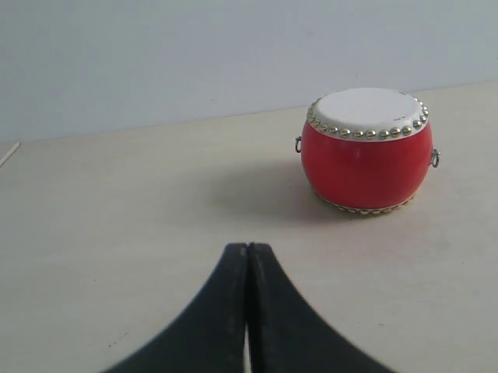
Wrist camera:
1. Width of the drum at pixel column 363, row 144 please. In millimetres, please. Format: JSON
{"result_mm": 134}
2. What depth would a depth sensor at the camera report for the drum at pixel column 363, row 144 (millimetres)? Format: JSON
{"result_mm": 366}
